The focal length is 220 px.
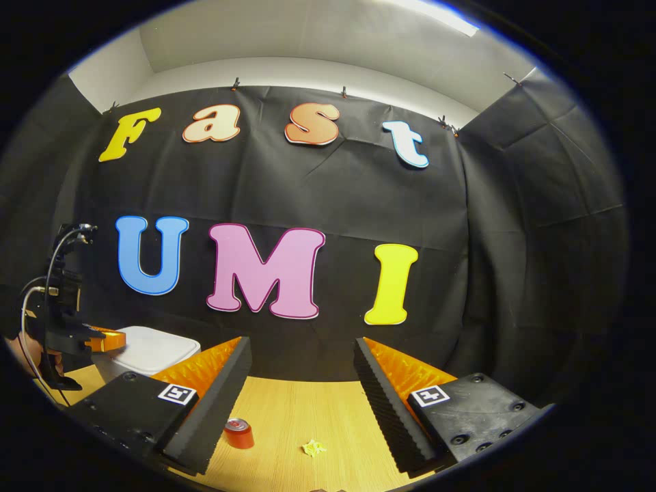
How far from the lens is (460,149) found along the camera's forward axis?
88.1cm

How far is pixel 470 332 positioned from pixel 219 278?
0.924 metres

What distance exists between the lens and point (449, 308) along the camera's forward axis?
27.90 inches

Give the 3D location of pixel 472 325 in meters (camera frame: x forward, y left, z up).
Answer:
(0.660, -0.582, -0.338)

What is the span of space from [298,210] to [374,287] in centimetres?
34.6

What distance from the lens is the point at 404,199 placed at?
709 millimetres

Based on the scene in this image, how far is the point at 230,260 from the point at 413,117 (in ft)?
3.599

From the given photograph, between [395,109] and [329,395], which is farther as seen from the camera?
[395,109]

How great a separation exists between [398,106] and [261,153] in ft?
2.677

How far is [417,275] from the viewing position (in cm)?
68.5

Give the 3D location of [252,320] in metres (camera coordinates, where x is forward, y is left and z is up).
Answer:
(0.572, 0.215, -0.248)

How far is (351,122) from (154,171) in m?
0.774

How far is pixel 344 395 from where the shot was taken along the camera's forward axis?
1.912ft

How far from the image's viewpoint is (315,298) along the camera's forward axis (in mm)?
604

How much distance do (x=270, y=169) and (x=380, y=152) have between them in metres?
0.406

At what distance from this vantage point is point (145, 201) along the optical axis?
0.529 m

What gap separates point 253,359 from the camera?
22.97 inches

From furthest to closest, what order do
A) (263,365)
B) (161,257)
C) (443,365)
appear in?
(443,365), (263,365), (161,257)

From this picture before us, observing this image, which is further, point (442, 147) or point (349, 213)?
point (442, 147)

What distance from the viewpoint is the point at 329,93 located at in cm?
76.8

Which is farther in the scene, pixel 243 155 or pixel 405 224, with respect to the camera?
pixel 405 224

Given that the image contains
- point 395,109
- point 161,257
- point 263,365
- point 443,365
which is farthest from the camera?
point 395,109

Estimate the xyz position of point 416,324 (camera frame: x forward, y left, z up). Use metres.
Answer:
(0.679, -0.321, -0.305)
